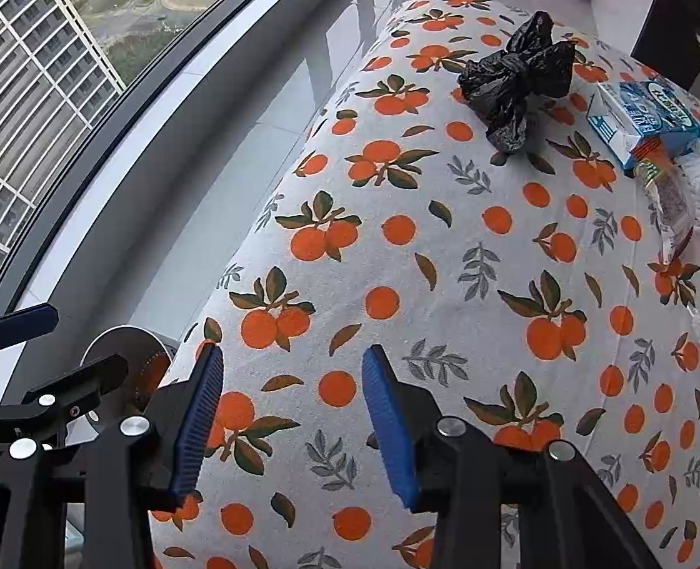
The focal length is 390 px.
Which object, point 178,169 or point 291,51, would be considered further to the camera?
point 291,51

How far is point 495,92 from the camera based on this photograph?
0.766 feet

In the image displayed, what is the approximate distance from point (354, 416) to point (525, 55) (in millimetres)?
269

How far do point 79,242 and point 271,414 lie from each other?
0.85 metres

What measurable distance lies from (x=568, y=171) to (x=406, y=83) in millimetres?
150

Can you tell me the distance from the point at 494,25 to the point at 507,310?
11.58 inches

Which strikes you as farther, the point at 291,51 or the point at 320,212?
the point at 291,51

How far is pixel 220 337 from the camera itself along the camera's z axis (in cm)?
23.3

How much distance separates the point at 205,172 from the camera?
3.381ft

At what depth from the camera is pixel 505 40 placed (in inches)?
11.75

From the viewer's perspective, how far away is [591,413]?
0.19 meters

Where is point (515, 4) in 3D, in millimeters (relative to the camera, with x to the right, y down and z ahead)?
(823, -1238, 1301)

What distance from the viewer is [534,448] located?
0.18 meters

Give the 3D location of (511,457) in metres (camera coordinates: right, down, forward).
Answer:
(0.038, 0.039, 0.077)

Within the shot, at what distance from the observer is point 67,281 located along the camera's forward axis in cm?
77.5

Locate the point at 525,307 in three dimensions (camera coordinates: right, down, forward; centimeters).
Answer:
(10.6, 1.5, 21.3)

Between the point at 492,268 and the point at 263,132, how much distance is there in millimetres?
1015

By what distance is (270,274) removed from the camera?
242 millimetres

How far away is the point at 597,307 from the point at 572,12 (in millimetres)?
1956

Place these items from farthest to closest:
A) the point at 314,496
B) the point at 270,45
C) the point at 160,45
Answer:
1. the point at 270,45
2. the point at 160,45
3. the point at 314,496

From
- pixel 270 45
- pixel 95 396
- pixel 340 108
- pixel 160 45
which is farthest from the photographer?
pixel 270 45

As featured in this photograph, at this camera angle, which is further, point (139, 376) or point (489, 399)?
point (139, 376)

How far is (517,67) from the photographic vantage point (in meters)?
0.23
